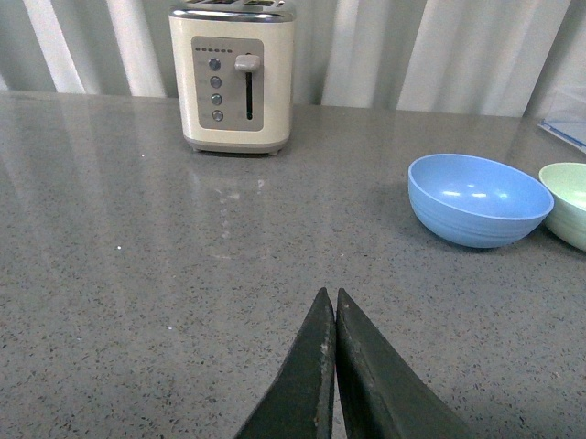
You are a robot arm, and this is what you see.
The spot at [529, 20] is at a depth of 65 cm.
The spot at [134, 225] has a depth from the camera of 37 cm.
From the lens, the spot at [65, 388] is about 22 cm away.
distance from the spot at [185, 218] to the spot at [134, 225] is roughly 5 cm
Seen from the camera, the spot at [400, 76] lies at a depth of 73 cm.
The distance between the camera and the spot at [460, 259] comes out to 35 cm.
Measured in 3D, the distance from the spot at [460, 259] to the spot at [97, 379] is 31 cm.
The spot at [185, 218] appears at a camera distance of 38 cm.
